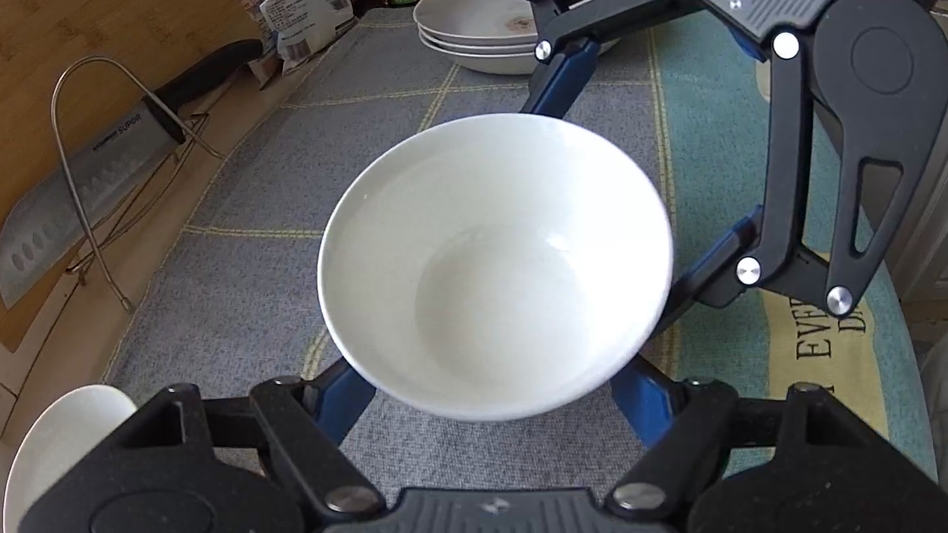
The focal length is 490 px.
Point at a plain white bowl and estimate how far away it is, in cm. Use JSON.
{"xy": [495, 270], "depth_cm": 17.9}
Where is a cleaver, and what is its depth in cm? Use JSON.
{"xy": [80, 185], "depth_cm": 23.6}
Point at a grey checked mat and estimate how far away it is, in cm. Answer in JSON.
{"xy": [251, 257], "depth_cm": 27.3}
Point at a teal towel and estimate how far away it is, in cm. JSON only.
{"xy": [712, 165], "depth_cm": 25.3}
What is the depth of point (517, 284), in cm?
17.5
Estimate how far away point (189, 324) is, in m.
0.242
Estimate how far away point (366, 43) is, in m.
0.465
